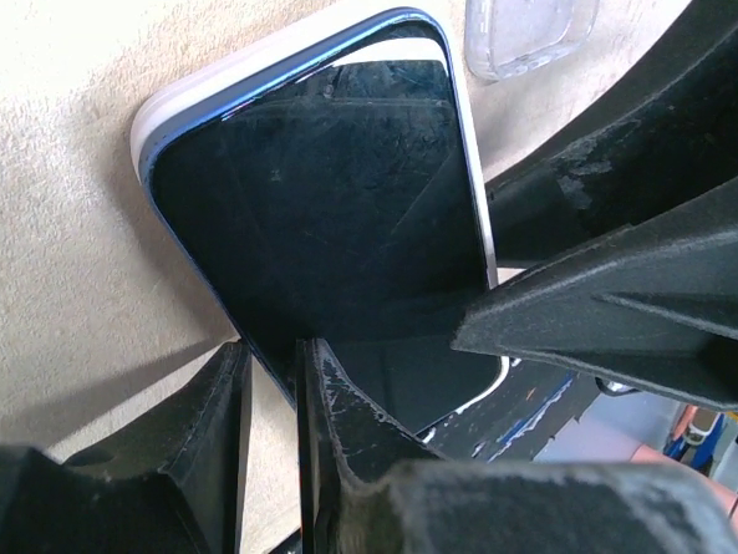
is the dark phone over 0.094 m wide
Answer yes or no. no
